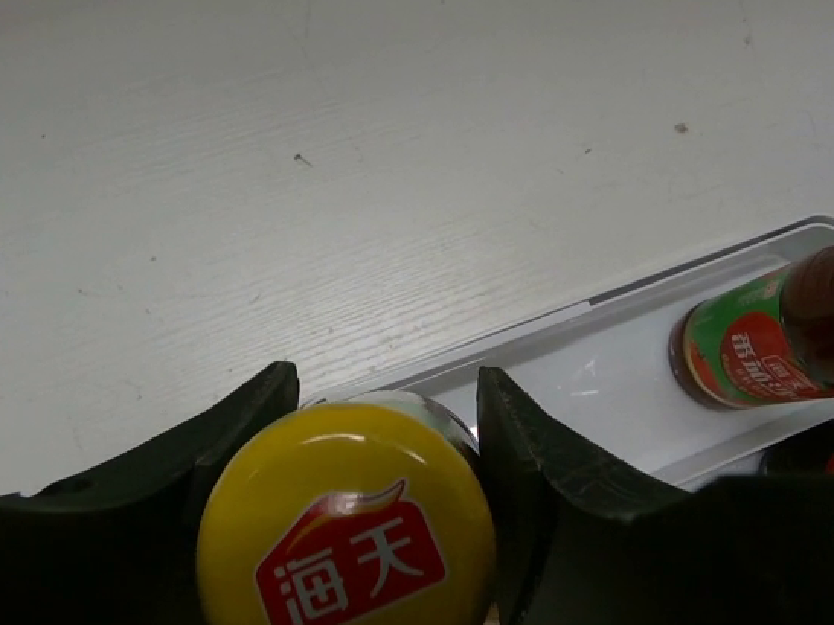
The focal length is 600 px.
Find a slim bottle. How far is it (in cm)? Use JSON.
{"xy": [810, 330], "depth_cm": 20.0}
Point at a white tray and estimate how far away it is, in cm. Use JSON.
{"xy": [590, 358], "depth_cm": 28.5}
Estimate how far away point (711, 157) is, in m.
0.322
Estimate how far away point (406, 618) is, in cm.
7.2
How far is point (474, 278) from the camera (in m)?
0.299
